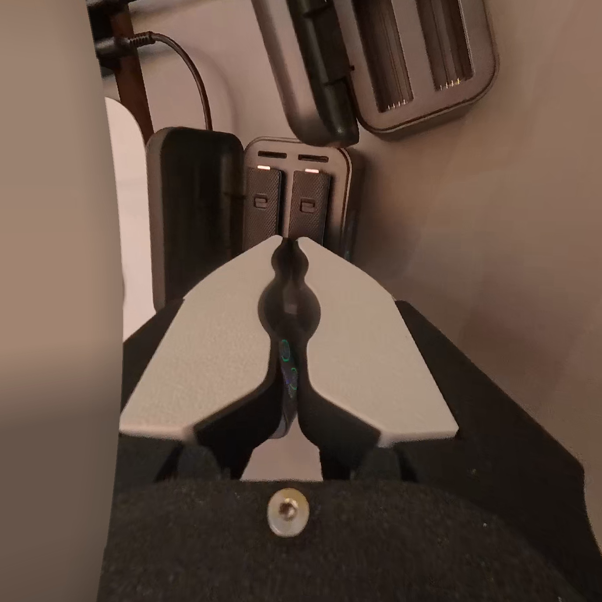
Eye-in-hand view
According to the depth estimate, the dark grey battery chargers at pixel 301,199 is 13.8cm from the camera.
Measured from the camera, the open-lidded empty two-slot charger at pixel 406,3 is 10.9cm away.
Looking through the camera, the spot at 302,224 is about 14.2cm away.
